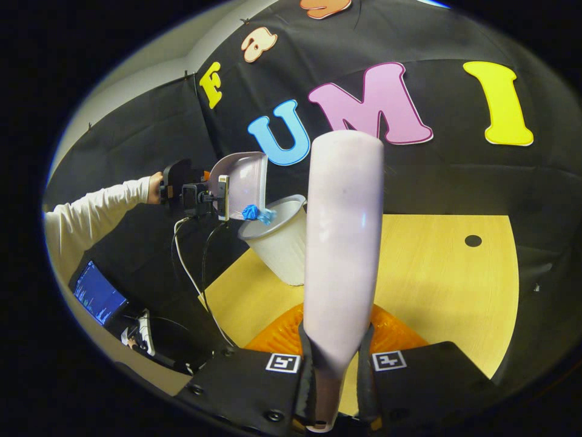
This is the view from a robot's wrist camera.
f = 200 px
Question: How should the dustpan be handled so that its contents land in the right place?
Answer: Hold it over the bin's opening and tilt it gently so the blue scraps slide in.

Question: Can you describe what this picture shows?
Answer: A fisheye view shows a gripper holding a pale lilac object near a wooden table, while a person uses another gripper to hold a dustpan with blue scraps by a white bin, with colourful letters on a black backdrop.

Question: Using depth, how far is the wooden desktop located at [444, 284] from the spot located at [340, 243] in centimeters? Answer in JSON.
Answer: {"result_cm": 39.9}

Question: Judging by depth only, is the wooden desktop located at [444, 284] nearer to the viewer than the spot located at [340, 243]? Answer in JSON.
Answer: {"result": false}

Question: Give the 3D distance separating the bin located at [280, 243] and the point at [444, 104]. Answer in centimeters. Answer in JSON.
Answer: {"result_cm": 58.4}

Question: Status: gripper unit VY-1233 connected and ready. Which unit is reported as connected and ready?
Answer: VY-1233

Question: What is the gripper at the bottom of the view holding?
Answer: A pale lilac handle-like object

